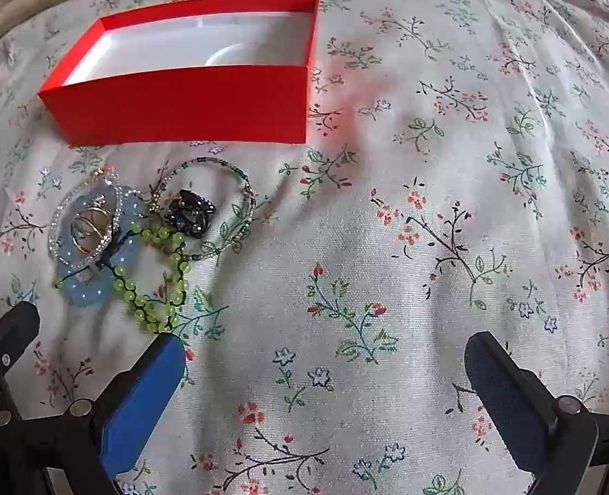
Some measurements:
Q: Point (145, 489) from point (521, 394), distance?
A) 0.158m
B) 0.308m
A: A
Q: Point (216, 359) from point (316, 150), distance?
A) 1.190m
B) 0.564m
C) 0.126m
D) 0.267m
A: C
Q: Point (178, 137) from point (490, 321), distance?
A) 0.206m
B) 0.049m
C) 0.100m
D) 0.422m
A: A
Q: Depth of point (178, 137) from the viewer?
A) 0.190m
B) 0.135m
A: A
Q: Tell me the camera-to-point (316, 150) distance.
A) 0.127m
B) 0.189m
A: B
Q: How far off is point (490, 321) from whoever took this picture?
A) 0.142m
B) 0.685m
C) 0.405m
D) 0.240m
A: A
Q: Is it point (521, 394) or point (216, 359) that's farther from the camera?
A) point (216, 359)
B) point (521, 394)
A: A
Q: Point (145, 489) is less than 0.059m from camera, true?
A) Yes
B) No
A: B
